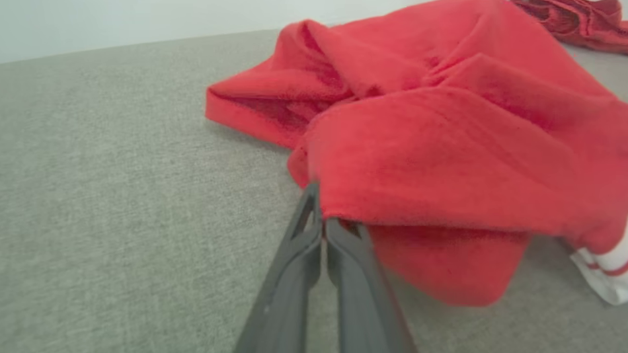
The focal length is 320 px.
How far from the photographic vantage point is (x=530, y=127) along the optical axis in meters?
0.115

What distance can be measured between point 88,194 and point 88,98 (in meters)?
0.095

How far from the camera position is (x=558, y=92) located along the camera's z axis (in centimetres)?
13.0

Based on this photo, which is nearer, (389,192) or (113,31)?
(389,192)

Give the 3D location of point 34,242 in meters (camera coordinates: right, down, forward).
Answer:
(-0.118, 0.028, 0.132)

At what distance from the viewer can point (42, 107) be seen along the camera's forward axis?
202 mm

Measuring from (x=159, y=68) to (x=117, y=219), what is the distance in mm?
149

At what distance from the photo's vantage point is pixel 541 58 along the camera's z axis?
0.540 ft

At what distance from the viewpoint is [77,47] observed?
0.412m

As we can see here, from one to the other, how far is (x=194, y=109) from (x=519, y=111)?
0.179 metres

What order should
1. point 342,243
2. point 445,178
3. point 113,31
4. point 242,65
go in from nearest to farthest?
point 342,243 → point 445,178 → point 242,65 → point 113,31

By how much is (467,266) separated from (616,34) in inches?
15.56

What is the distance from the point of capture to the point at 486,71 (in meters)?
0.120

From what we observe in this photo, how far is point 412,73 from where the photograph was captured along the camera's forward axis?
0.131 meters

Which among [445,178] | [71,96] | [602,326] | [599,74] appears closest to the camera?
[445,178]

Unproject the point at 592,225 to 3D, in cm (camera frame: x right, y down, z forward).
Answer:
(11.5, 2.0, 12.6)

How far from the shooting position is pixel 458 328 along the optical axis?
0.411 feet

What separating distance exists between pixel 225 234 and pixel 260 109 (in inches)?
2.80

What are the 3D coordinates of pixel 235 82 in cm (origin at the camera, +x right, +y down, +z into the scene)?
(-4.2, -5.0, 17.2)

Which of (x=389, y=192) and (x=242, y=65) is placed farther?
(x=242, y=65)

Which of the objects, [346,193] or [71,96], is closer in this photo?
[346,193]

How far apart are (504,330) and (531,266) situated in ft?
0.122

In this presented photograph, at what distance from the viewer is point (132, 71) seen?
242mm
